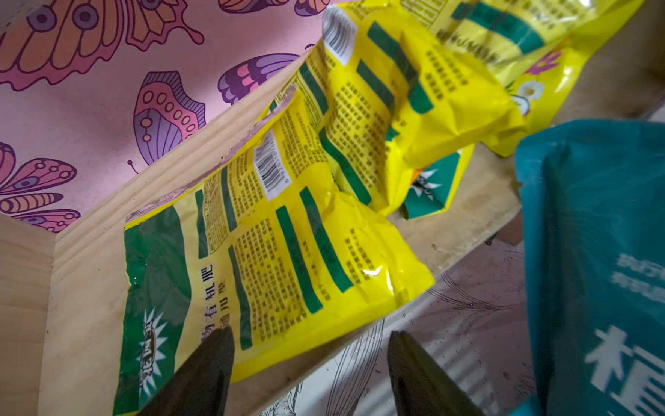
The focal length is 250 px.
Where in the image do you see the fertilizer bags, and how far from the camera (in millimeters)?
(274,253), 105 millimeters

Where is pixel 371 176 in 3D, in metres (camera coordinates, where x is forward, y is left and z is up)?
(0.099, -0.014, 0.012)

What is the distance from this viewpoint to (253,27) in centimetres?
34.5

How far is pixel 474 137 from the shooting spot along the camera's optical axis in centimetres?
7.9

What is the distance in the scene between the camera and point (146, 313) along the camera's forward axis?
5.10 inches

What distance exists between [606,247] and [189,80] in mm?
415

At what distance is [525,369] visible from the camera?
0.27 meters

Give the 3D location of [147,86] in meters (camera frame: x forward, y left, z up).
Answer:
(0.301, 0.239, 0.146)

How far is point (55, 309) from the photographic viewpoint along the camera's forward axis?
0.16 metres

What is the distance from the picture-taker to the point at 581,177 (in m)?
0.10

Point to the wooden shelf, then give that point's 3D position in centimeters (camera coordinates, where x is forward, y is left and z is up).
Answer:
(82,304), at (15.7, 16.8, -6.1)

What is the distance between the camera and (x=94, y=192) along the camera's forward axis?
1.036 feet

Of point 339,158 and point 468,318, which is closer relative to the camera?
point 339,158

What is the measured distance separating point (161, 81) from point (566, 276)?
1.368 feet

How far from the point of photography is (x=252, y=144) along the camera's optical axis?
5.57 inches

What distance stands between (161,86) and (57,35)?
0.330 feet

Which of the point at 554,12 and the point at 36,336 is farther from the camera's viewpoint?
the point at 36,336

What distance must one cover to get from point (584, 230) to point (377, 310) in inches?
3.28

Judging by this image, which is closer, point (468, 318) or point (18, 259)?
point (18, 259)
